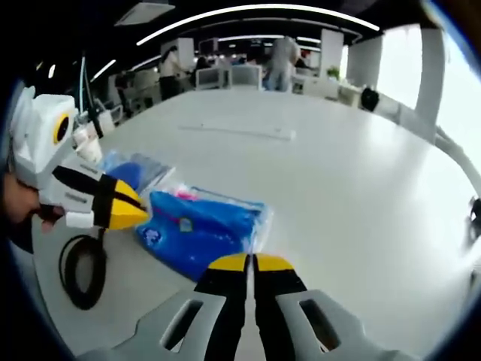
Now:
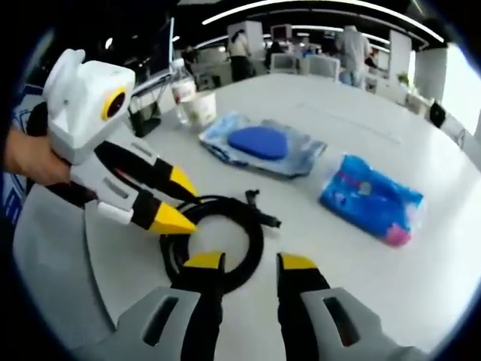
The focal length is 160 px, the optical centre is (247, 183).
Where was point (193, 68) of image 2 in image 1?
[126, 93]
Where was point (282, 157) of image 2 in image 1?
hidden
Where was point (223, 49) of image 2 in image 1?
[156, 69]
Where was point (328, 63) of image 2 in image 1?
[251, 71]
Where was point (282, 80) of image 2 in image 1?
[186, 100]
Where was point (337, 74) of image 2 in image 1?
[259, 81]
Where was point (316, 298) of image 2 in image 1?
on the gripper
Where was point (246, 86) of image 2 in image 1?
[150, 114]
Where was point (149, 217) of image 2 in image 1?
moved
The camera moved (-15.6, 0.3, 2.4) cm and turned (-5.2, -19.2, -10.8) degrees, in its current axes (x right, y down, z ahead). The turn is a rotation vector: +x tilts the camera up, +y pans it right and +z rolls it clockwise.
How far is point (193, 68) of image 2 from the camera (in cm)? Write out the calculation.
Same point in image 1: (126, 93)
Lens distortion: too large to triangulate
Depth by eye ≈ 357.8 cm
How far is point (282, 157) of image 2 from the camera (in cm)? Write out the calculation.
Same point in image 1: hidden, so can't triangulate
Depth by eye ≈ 22.9 cm
